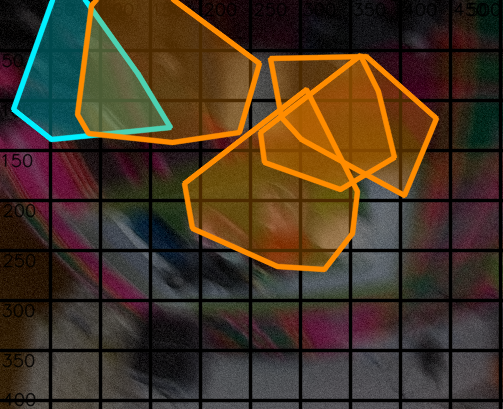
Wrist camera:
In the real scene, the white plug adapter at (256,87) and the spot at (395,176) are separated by 10 cm, point to point.
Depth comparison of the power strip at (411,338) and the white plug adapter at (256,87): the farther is the power strip.
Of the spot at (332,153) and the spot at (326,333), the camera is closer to the spot at (332,153).
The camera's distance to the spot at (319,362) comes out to 55 cm.
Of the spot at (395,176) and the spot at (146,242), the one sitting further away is the spot at (146,242).
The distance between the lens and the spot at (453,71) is 9 cm.
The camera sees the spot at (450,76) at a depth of 9 cm.
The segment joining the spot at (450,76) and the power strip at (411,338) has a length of 43 cm.
